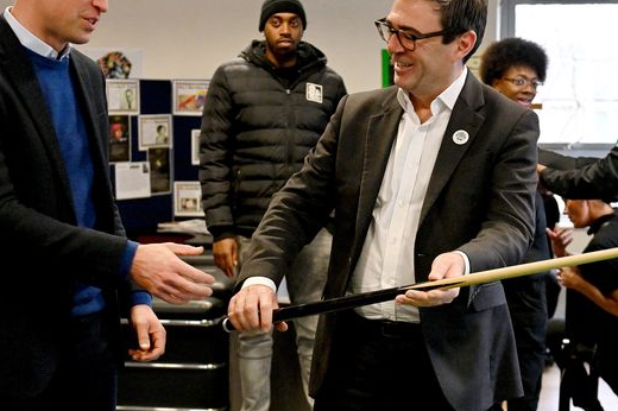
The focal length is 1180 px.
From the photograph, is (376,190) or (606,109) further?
(606,109)

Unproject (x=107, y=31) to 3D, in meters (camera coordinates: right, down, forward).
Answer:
(-1.20, -1.04, 7.19)

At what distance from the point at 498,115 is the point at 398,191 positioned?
0.25m

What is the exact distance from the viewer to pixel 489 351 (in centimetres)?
235

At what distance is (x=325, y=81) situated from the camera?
424 cm

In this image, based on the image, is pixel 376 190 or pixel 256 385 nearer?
pixel 376 190

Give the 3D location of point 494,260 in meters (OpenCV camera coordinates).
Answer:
(0.34, 0.10, 2.16)

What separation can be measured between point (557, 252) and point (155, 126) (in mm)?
2106

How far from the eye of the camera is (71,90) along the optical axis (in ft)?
7.27

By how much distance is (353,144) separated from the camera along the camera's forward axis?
2384 mm

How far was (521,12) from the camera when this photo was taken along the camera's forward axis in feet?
22.5

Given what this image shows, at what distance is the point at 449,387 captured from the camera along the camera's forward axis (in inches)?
89.0

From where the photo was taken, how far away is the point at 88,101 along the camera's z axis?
7.29ft

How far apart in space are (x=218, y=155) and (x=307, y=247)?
0.49 meters

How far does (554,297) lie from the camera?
4.33m

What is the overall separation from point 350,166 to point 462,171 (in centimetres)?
23

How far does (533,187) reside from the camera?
233 cm

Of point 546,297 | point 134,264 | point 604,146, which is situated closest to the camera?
point 134,264

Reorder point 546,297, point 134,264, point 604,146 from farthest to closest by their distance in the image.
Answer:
point 604,146 > point 546,297 > point 134,264

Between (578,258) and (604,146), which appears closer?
(578,258)

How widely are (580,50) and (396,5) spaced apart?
4818mm

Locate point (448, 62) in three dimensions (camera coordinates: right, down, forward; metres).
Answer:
(0.27, -0.28, 2.27)

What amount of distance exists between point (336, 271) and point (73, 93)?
0.61 m
